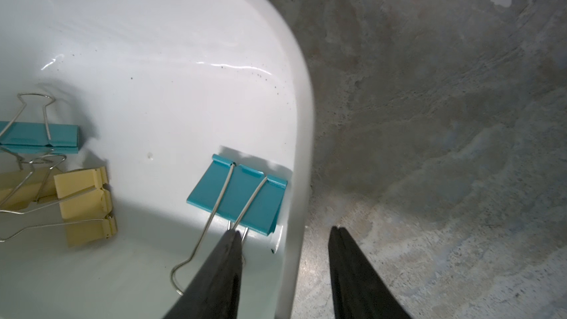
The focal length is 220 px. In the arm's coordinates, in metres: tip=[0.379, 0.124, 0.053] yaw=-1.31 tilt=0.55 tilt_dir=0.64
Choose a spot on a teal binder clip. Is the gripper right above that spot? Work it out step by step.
Teal binder clip: at (21, 137)
Spot straight below the gripper: (279, 276)
Offset right in the image ≈ -0.203 m
Offset up in the image ≈ 0.060 m
Image right, in the arm's axes = (cos(yaw), sin(yaw)) = (cos(-1.31), sin(-1.31)) = (0.258, -0.966)
Image up, in the arm's axes = (-sin(yaw), cos(yaw)) = (0.966, 0.258)
Move = offset right * image right + offset up * image up = -0.203 * (0.258, -0.966) + 0.060 * (0.966, 0.258) = (0.006, 0.212) m
New position = tip + move = (0.379, 0.124) + (0.006, 0.212) = (0.385, 0.336) m
Length of the move = sqrt(0.006^2 + 0.212^2) = 0.212 m
Lined up (within 0.02 m)? 0.212 >= 0.02, so no
